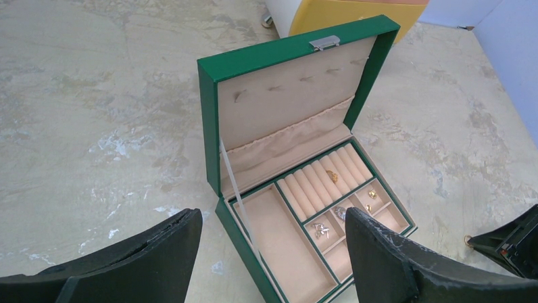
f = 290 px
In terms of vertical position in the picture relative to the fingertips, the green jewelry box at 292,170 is further up.
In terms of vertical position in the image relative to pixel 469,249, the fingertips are further up.
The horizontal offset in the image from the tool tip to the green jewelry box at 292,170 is 1.4 centimetres to the right.
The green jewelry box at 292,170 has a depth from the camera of 39.3 centimetres.
